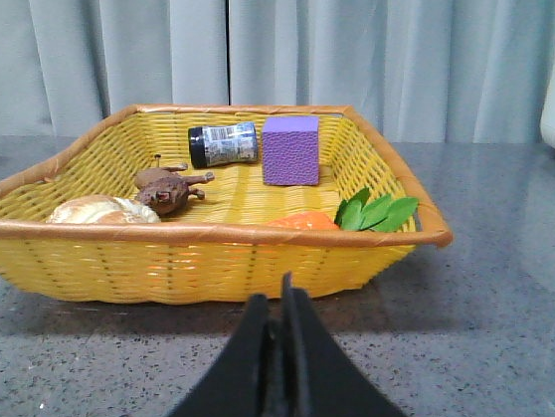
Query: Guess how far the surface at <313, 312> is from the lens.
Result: 3.8 inches
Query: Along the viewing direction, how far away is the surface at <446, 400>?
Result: 9.6 inches
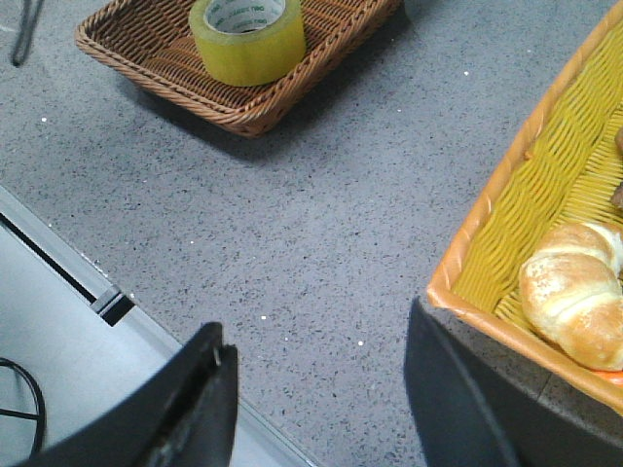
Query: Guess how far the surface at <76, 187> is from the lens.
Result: 17.6 inches
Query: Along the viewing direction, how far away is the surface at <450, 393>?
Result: 3.5 inches
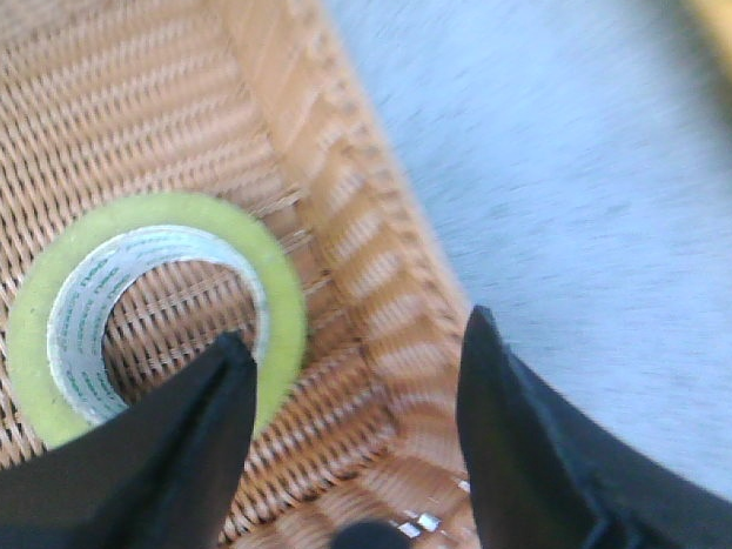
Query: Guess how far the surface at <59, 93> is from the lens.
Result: 11.6 inches
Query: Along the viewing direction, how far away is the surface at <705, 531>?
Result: 2.4 inches
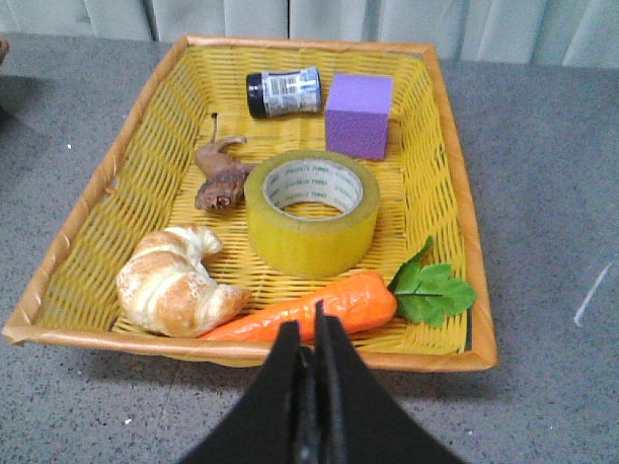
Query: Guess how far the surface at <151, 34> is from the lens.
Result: 27.9 inches
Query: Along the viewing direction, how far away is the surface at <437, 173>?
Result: 16.8 inches
